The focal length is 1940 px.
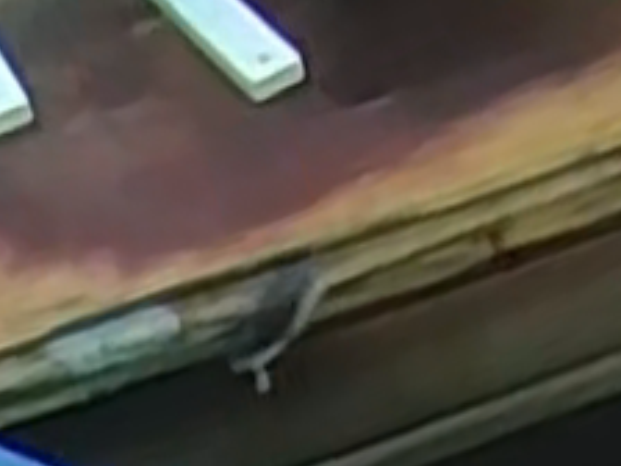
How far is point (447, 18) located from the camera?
48.6 centimetres

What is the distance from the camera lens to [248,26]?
0.478 m

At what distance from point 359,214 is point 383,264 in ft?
0.041

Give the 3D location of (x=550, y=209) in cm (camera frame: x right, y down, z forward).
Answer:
(5.5, -0.5, 44.4)

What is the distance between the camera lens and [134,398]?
17.31 inches

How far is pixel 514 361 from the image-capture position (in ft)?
1.606

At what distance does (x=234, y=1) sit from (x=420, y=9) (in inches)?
1.84

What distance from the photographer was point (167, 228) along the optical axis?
45.2 cm

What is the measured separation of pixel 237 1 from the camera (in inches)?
19.64

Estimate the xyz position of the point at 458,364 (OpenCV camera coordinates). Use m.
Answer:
(0.037, 0.033, 0.483)

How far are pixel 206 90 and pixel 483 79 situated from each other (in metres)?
0.067

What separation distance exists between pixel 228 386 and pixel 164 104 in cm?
7.1

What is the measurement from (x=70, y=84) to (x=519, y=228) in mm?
119

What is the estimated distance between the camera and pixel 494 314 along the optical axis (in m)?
0.477

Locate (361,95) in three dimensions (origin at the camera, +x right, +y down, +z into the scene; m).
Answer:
(0.012, -0.033, 0.467)

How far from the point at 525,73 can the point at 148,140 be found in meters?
0.091

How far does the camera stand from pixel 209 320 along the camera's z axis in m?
0.434

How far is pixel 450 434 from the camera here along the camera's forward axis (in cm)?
50.3
